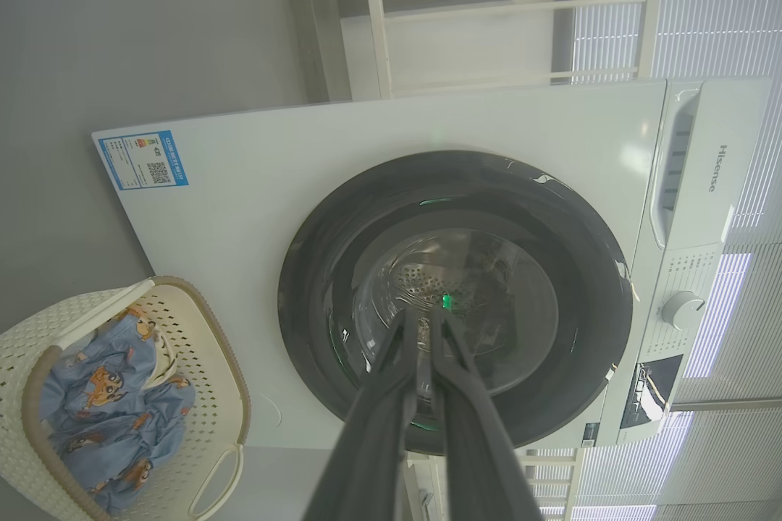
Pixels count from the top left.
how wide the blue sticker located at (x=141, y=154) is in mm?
About 68 mm.
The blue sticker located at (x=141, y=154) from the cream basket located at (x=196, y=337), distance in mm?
It's about 252 mm.
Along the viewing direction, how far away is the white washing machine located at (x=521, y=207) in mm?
About 427 mm from the camera.
